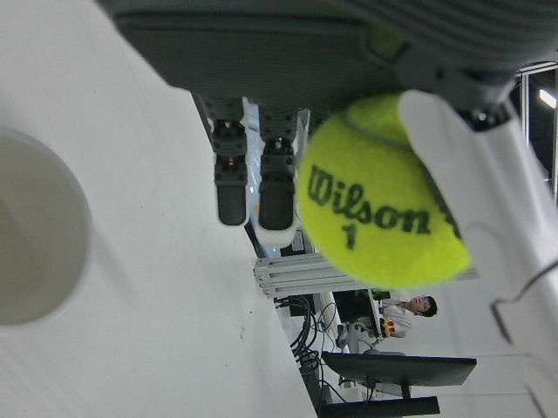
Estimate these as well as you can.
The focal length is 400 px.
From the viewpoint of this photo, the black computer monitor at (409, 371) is 951 mm away.
